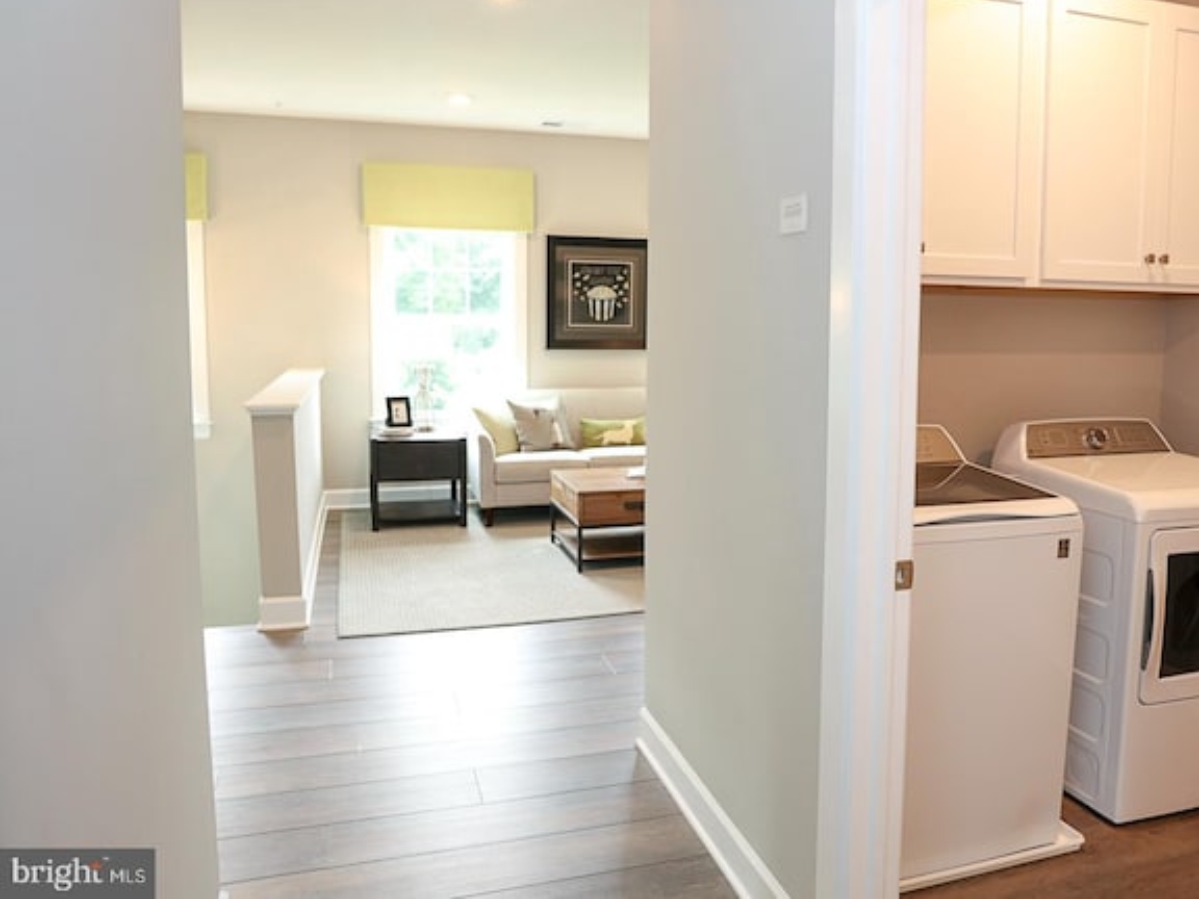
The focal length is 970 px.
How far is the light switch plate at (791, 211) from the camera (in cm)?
199.2
